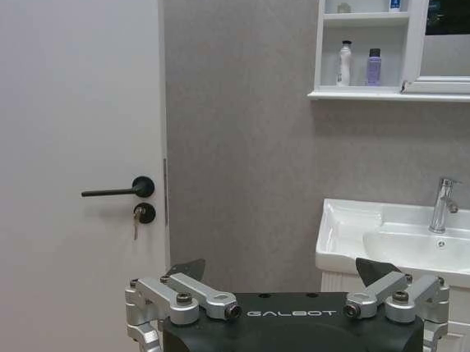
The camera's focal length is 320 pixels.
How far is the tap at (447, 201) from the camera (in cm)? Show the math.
Physical size ≈ 18.5 cm
Edges: (440, 233), (452, 181)
Size in pixels = √((452 - 440)² + (233 - 181)²) = 53 px
Depth = focal length × physical size / size in pixels = 320 × 18.5 / 53 = 111.7 cm
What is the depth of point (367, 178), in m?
1.208
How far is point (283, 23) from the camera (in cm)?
116.7
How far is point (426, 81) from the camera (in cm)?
99.9
